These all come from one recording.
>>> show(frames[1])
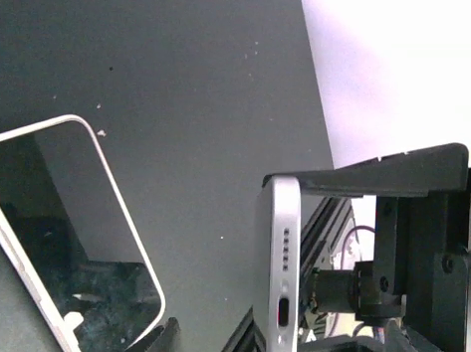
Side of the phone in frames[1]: left.
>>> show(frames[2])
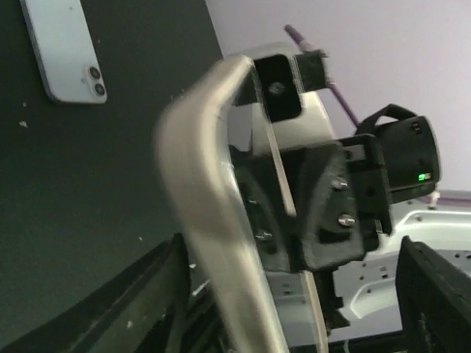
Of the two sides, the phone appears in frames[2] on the left.
